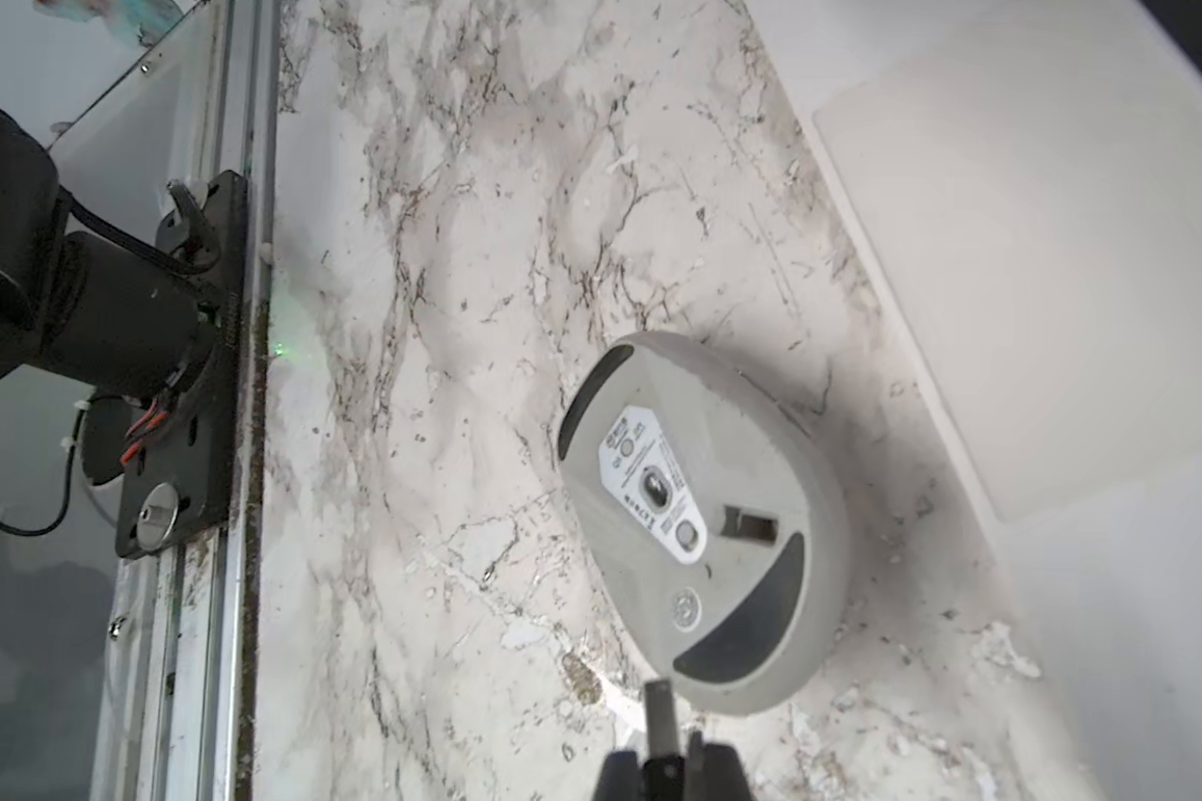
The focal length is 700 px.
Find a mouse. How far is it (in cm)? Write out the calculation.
Pixel: (714, 525)
Edge pixels: (632, 335), (791, 694)
Span in pixels = sqrt((791 - 632)^2 + (694 - 335)^2) = 393 px
Real span: about 8.9 cm
Depth = focal length * real span / span in pixels = 700 * 8.9 / 393 = 15.9 cm
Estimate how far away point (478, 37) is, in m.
0.345
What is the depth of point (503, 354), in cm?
27.4
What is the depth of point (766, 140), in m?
0.245
